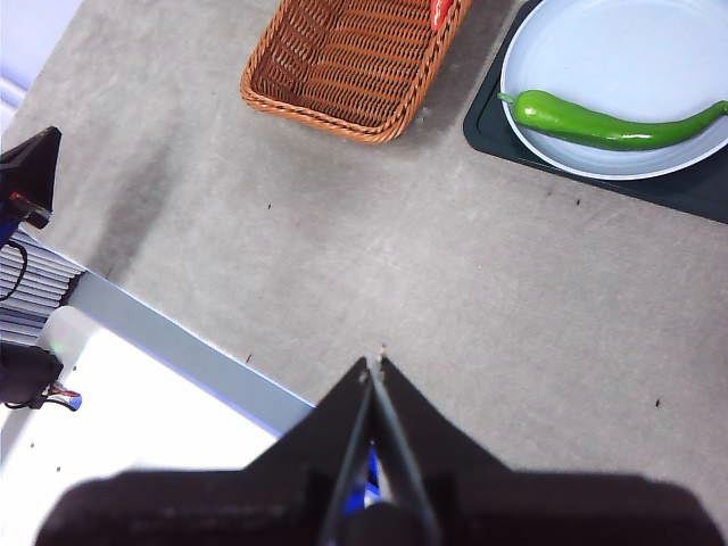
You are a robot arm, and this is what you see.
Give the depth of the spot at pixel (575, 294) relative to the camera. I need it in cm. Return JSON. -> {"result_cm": 40.7}
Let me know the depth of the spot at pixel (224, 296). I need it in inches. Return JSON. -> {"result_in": 20.7}
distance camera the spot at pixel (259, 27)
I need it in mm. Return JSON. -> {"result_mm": 614}
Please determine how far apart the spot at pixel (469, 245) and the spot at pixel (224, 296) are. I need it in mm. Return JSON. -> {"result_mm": 253}
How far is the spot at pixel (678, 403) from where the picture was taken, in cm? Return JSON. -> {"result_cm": 36.3}
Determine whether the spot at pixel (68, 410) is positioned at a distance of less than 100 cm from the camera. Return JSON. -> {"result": true}
